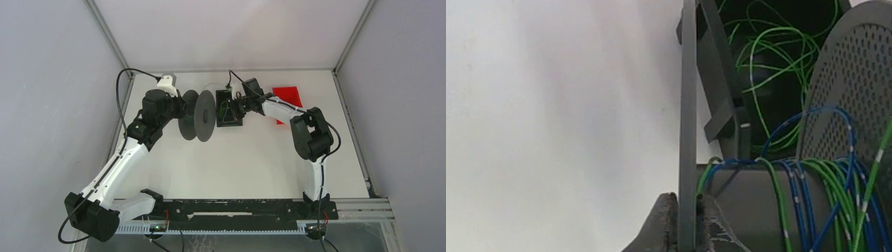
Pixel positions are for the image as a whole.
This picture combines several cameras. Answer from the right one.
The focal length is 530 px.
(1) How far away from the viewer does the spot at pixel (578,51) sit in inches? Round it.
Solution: 17
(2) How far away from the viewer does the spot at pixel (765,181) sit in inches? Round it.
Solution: 7
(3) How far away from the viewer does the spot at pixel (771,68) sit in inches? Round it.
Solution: 17
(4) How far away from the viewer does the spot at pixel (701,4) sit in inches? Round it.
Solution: 15
